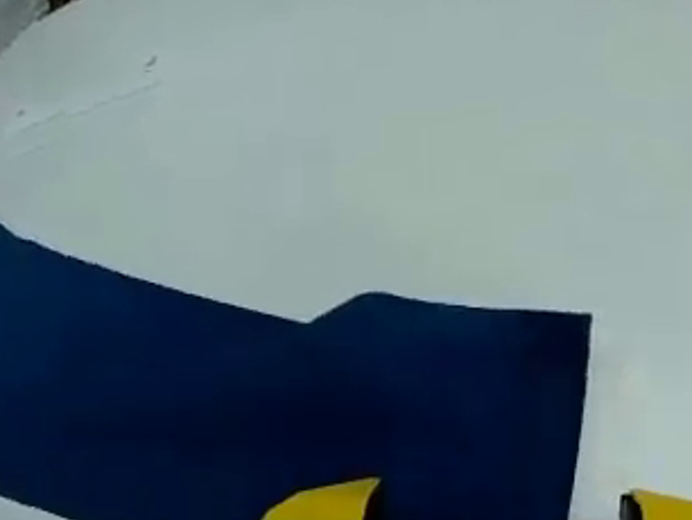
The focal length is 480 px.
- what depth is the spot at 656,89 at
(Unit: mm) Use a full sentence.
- Relative to the camera, the spot at 656,89 sits at a depth of 212 millimetres.
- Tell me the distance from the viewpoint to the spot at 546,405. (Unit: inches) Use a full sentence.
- Relative to the camera, the spot at 546,405 sits at a depth of 4.9 inches.
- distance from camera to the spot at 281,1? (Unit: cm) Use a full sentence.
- Looking through the camera, the spot at 281,1 is about 39.1 centimetres away.
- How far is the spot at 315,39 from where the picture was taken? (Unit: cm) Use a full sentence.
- The spot at 315,39 appears at a camera distance of 31.2 centimetres.
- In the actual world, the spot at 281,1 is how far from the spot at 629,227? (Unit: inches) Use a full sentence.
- The vector from the spot at 281,1 to the spot at 629,227 has a length of 14.4 inches.
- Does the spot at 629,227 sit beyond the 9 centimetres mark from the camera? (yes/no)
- yes
